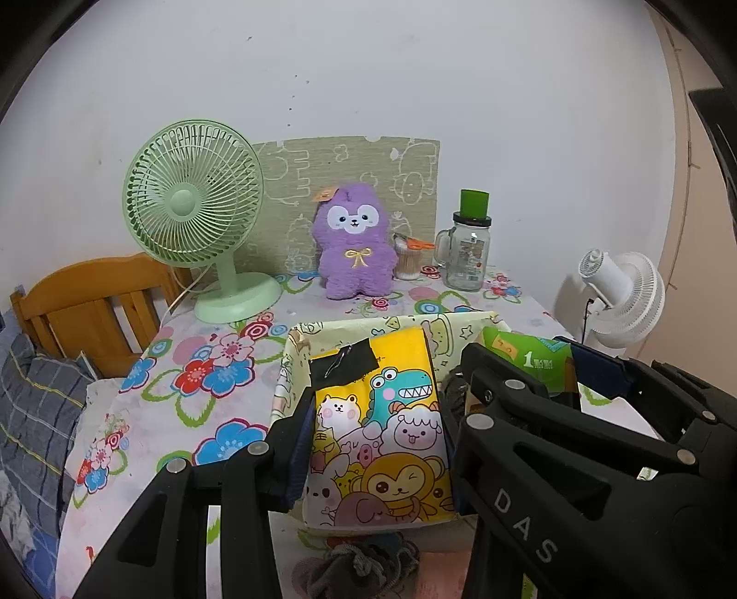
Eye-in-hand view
How wide should I open the fingers to get around the purple plush toy?
=> 14 centimeters
Let me know the depth of the grey scrunchie.
=> Estimated at 13 centimeters.
Which of the green lid and the pale yellow fabric storage box is at the greater distance from the camera?
=> The green lid is more distant.
depth check: the yellow cartoon-animal tissue pack vs the purple plush toy, which is farther
=> The purple plush toy is further away.
Depth estimate for the green desk fan, please.
=> The green desk fan sits about 30 centimeters away.
